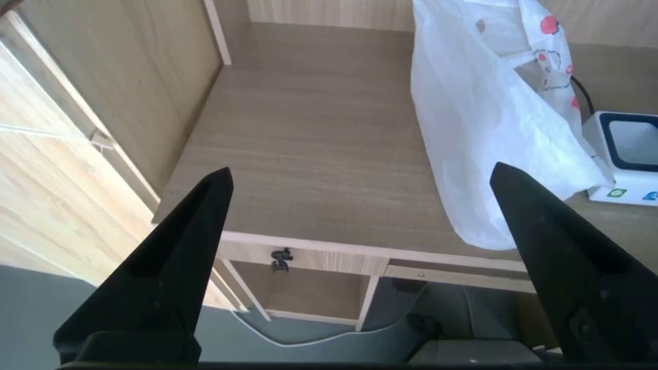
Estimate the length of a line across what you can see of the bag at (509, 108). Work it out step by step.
True span ≈ 19.1 cm
Opposite edges: (424, 136), (572, 89)
Span in the image = √((572 - 424)² + (136 - 89)²) = 155 px
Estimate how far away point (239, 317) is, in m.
1.028
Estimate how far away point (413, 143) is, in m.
0.499
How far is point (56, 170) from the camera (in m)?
0.432
